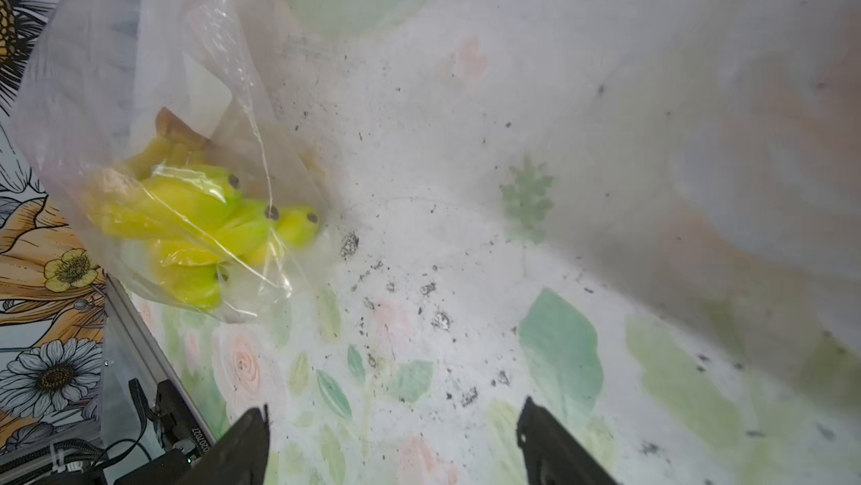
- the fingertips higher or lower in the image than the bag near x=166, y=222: lower
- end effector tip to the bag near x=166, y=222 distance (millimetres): 166
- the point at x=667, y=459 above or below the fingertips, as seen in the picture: below
